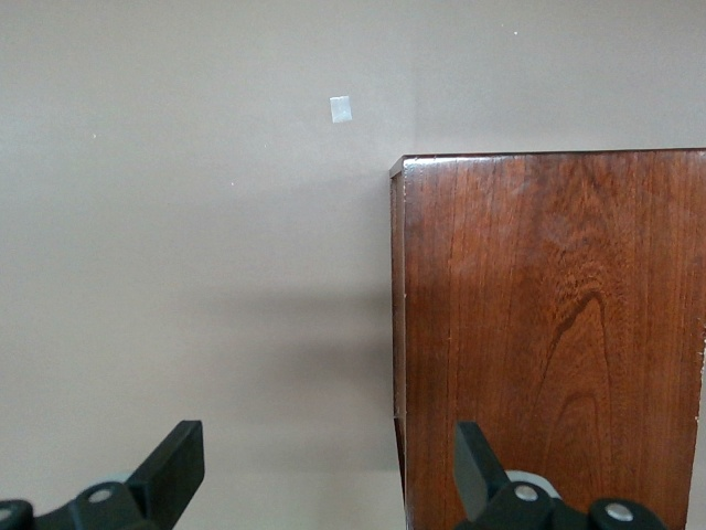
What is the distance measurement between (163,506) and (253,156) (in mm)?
474

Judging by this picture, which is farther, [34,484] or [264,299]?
[34,484]

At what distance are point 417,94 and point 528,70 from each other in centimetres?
13.8

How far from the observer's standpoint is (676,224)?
1.120ft

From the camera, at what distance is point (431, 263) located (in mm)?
349

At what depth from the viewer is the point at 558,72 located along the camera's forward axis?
517 mm

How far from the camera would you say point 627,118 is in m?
0.525

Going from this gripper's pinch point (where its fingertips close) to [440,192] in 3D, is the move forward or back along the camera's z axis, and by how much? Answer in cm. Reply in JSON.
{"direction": "forward", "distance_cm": 17.5}

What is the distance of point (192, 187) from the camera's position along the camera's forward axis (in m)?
0.548

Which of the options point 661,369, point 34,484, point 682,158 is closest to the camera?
point 682,158

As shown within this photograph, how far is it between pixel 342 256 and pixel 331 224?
0.044 meters

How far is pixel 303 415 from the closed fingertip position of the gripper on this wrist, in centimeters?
46.2

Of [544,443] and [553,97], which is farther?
[553,97]

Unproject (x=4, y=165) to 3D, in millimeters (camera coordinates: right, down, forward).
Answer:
(-453, -135, 546)

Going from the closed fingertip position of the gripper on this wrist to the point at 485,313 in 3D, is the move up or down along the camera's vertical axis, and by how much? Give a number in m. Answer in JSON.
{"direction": "up", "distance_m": 0.026}

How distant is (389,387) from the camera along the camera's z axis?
0.590 m

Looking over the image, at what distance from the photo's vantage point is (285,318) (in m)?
0.575

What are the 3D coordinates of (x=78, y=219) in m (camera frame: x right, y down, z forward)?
(-0.365, -0.066, 0.557)

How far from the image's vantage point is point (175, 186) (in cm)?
54.8

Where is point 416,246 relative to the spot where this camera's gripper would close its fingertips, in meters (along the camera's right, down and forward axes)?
(0.059, -0.081, 0.183)

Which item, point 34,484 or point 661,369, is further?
point 34,484

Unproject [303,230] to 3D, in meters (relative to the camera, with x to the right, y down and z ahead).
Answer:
(-0.068, -0.051, 0.555)

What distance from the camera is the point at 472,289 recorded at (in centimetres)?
35.3

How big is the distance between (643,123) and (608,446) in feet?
1.289

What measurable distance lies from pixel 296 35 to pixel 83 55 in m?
0.264

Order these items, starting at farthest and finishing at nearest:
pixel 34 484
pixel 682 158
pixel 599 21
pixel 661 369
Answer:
pixel 34 484
pixel 599 21
pixel 661 369
pixel 682 158

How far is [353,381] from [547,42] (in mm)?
494
